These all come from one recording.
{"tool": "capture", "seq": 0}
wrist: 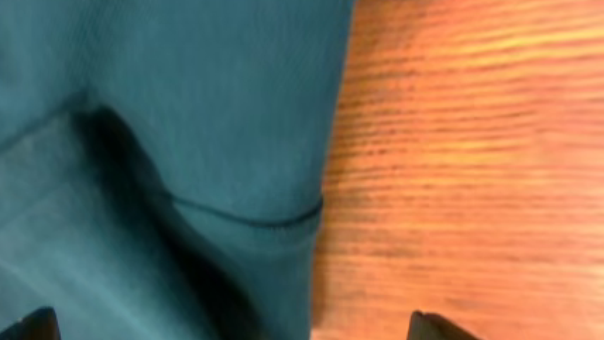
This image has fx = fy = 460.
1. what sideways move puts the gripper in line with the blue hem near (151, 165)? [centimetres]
left: 2.8
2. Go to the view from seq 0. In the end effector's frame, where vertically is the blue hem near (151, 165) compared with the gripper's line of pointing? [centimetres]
up: 1.3
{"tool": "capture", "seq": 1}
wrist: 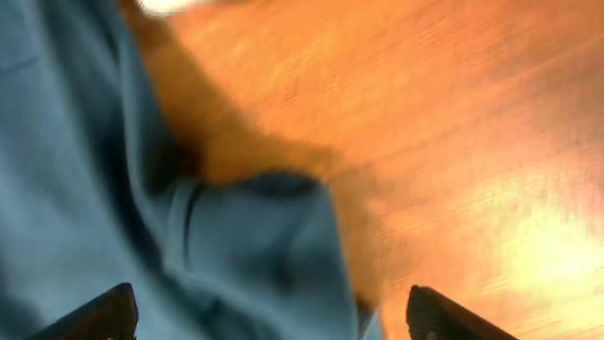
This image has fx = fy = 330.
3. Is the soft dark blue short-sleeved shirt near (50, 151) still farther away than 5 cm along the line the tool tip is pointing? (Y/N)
Y.
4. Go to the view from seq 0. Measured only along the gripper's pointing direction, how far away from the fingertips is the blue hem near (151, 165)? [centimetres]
5.5
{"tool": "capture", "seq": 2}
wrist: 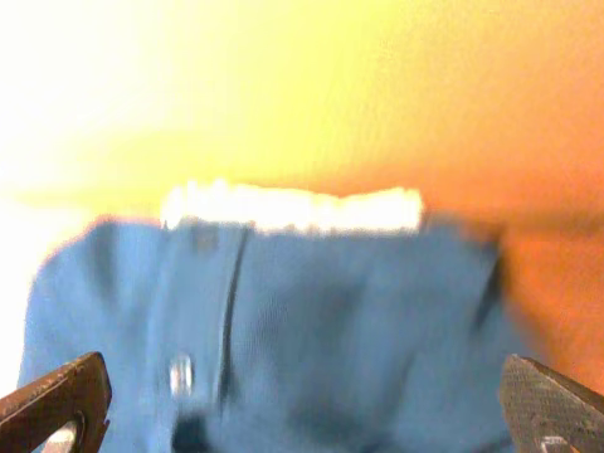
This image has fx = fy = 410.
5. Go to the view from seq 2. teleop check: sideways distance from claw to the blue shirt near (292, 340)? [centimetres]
left: 1.0
